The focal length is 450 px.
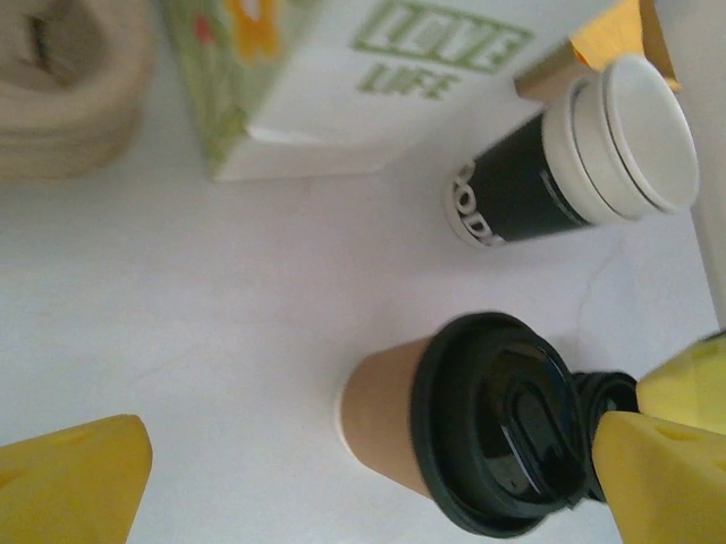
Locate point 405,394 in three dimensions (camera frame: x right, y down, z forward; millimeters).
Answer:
(17, 52, 186)

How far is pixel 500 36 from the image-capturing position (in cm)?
16.7

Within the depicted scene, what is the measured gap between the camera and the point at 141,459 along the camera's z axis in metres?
0.092

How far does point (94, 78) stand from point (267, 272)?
12.6cm

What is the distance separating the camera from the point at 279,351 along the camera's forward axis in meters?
0.234

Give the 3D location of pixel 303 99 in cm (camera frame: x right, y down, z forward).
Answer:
(-2.3, -6.6, 17.1)

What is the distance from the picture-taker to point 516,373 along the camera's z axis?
0.176 meters

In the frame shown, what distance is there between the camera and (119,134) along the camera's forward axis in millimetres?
151

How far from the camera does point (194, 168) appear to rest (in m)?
0.229

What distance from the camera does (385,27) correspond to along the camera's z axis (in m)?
0.143

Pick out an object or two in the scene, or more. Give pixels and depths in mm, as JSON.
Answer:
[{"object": "takeout coffee", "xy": [387, 419], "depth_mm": 196}]

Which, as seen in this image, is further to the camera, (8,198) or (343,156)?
(343,156)

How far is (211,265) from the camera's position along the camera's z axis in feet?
0.734

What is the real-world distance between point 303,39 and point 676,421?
0.645 feet

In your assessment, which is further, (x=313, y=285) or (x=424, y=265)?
(x=424, y=265)

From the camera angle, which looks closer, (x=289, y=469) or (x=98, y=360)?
(x=98, y=360)

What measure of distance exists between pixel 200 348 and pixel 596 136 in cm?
21.9

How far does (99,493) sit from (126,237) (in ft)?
0.496
